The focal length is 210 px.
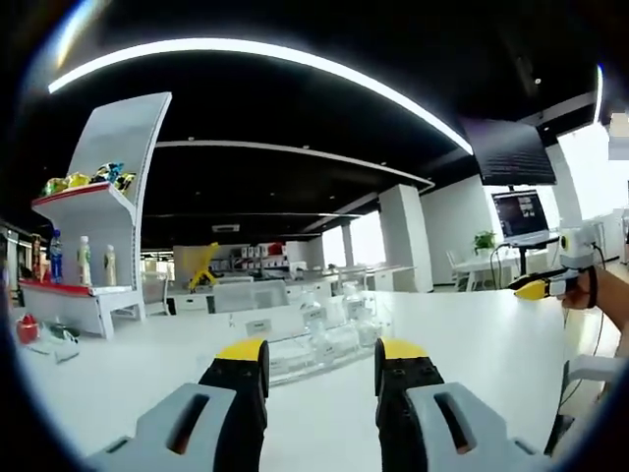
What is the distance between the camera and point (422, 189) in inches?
190.20

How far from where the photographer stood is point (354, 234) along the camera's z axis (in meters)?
5.770

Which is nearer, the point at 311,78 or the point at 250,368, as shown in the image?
the point at 250,368

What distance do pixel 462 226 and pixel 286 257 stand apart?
182.54 inches

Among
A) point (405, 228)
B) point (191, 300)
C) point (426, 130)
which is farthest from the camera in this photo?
point (405, 228)

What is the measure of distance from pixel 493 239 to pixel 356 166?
9.040 feet

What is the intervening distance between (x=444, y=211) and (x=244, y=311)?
517.5cm

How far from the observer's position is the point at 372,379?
0.280 metres

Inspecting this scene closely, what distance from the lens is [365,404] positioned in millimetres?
212

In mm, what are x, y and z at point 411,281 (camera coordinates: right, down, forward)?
(1881, 882, 3997)

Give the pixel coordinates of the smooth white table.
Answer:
(491, 334)

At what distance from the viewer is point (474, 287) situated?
72.56 inches

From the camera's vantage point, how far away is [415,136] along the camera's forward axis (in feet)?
9.516

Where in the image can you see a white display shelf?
[98,226]

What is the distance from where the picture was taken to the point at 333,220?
5.877 meters

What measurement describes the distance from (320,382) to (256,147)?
126.01 inches

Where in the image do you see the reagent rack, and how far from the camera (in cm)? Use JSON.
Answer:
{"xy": [324, 339], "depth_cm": 36.8}

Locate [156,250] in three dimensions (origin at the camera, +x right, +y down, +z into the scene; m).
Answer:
(-4.750, 0.312, 4.621)

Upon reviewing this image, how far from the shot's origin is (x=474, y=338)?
1.022 feet
